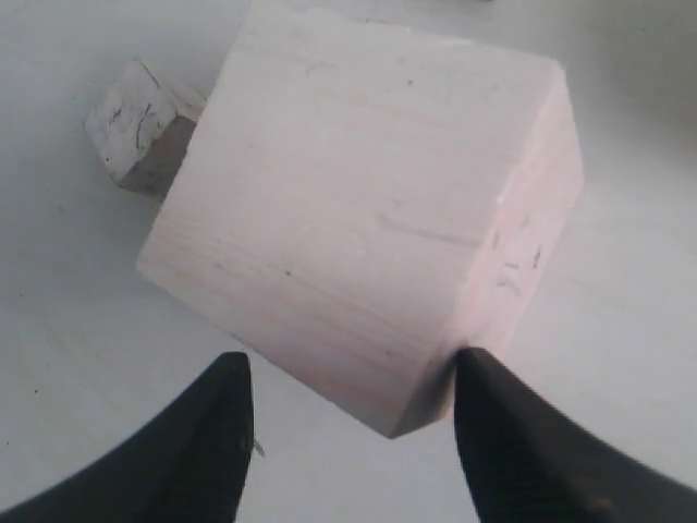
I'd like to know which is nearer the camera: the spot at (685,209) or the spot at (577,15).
The spot at (685,209)

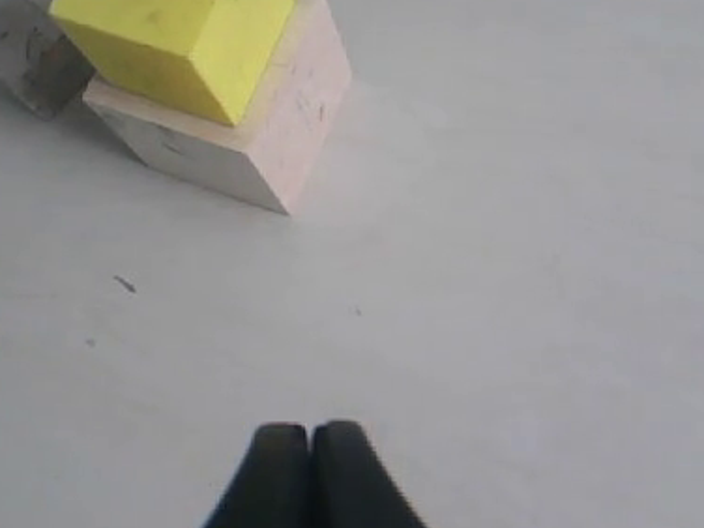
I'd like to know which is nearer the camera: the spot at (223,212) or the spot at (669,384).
The spot at (669,384)

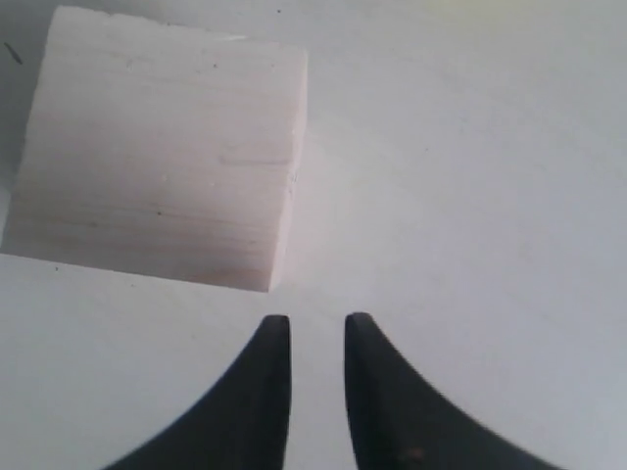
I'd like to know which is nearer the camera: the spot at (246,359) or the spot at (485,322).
The spot at (246,359)

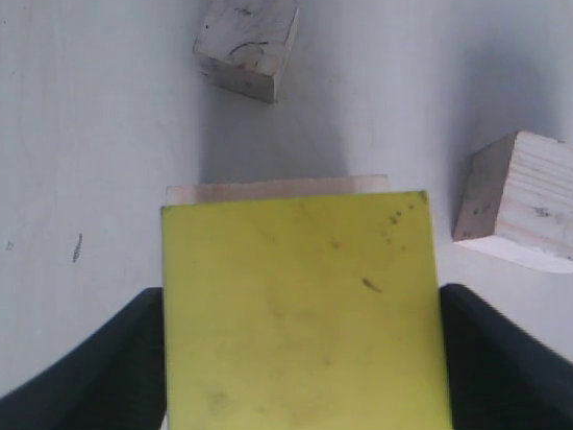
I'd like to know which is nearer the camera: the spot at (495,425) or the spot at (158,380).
The spot at (495,425)

